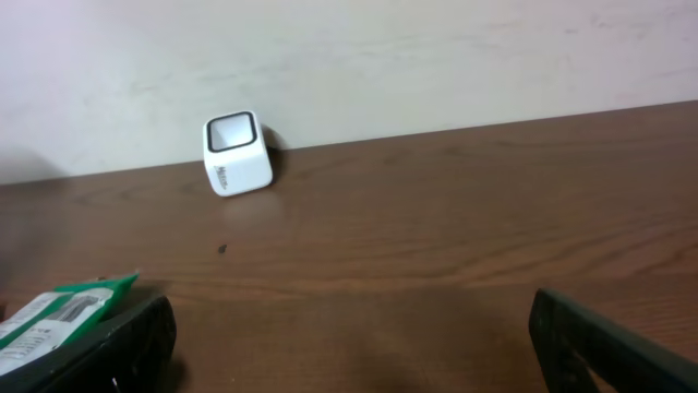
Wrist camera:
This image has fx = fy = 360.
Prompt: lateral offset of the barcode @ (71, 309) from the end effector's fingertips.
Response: left 237mm

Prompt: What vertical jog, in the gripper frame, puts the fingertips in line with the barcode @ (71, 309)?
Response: down 144mm

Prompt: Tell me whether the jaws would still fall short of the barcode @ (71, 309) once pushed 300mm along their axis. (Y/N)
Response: N

